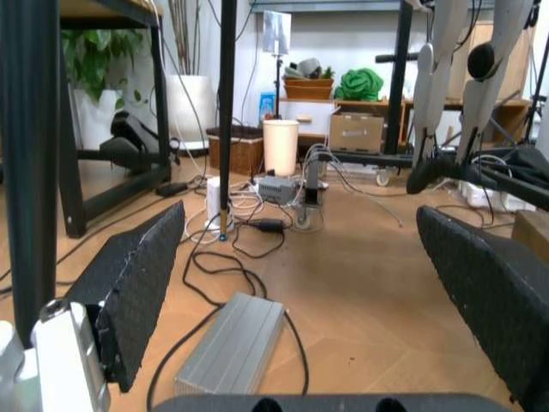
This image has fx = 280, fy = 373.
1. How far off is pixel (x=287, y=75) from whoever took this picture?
85.6 inches
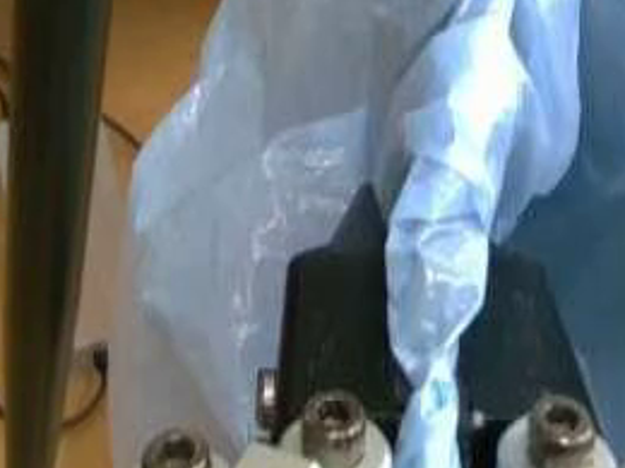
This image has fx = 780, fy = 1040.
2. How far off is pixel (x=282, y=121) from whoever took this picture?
5.8 inches
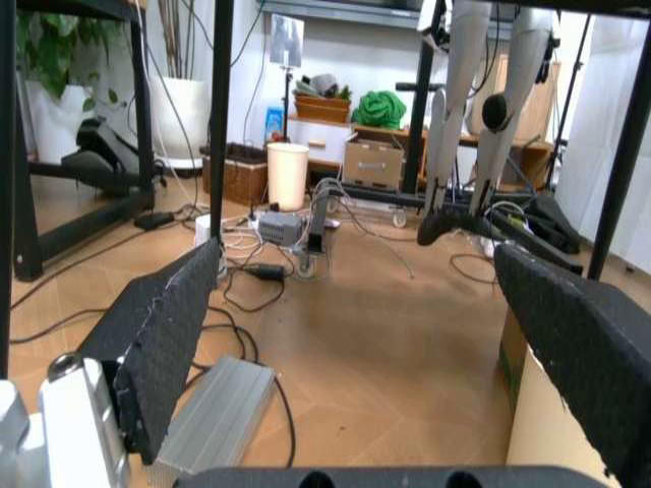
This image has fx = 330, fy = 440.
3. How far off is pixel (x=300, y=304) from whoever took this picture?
42.9 inches
